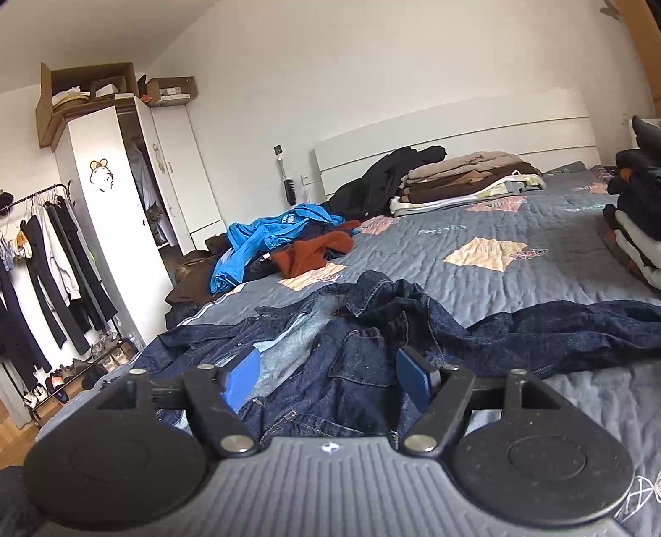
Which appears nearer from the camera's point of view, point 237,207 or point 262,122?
point 262,122

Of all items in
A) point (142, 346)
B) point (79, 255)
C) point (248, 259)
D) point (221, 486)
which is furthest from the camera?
point (142, 346)

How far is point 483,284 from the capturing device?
1.926 feet

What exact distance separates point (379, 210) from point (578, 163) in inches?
43.96

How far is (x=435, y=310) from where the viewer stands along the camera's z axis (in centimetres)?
42.6

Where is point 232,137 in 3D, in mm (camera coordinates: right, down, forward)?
(-768, -1042, 2256)

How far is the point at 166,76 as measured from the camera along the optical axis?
7.310ft

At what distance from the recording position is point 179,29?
1876 millimetres

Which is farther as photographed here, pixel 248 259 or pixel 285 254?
pixel 248 259

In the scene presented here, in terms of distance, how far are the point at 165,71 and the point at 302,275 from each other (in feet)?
8.735

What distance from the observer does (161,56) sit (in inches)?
83.33

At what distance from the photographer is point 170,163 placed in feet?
7.233

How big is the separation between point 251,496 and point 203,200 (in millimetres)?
2714

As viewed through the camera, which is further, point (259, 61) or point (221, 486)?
point (259, 61)

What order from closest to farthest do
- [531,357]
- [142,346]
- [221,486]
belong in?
[221,486]
[531,357]
[142,346]

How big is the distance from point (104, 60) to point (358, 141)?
2168 mm

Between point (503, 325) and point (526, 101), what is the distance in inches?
60.30

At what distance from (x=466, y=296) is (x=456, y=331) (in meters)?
0.200

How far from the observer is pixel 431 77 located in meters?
1.479

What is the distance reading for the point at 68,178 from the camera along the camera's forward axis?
160.1cm

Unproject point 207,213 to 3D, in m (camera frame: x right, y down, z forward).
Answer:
(-1.033, -0.466, 2.487)

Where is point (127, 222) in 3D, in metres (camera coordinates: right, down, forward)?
(-1.359, -0.323, 1.783)

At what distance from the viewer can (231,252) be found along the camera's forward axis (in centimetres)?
130.1
